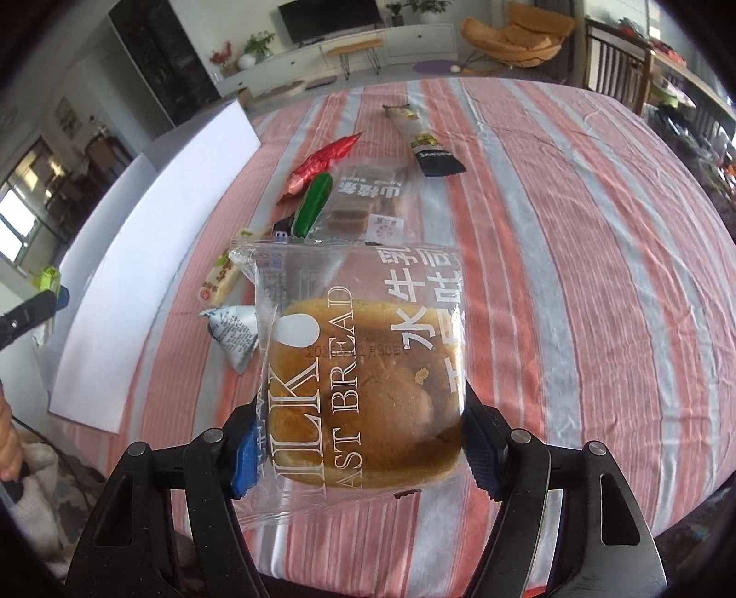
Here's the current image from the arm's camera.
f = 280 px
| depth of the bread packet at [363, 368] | 9.1 centimeters. |
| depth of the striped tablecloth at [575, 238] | 19.4 centimeters. |
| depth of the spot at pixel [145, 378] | 23.3 centimeters. |
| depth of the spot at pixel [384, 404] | 8.7 centimeters. |
